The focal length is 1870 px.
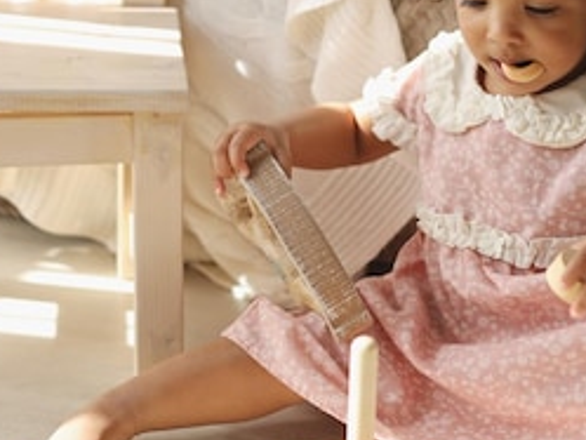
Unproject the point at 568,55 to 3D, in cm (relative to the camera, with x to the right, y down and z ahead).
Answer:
(21, -13, 145)

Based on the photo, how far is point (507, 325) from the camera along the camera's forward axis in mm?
1544

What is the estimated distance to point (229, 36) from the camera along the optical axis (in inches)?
71.4

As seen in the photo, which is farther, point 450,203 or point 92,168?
point 92,168

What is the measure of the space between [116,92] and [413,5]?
0.32 meters

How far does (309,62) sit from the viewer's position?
5.86 feet

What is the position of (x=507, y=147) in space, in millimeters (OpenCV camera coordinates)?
(175, -59, 1523)

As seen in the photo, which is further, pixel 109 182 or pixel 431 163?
pixel 109 182

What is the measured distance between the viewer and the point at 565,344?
4.83 ft

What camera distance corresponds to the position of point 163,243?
162 cm

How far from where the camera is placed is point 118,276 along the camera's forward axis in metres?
1.91

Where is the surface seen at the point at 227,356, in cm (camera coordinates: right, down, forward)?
(-5, 11, 157)

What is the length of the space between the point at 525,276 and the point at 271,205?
21 cm

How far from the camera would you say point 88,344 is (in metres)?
1.75

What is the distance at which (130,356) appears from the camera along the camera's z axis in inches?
68.2

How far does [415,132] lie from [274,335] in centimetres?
21

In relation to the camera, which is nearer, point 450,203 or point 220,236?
point 450,203

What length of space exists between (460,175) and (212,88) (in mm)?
363

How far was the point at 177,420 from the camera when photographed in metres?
1.56

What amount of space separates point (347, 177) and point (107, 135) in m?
0.30

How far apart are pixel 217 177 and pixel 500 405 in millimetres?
303
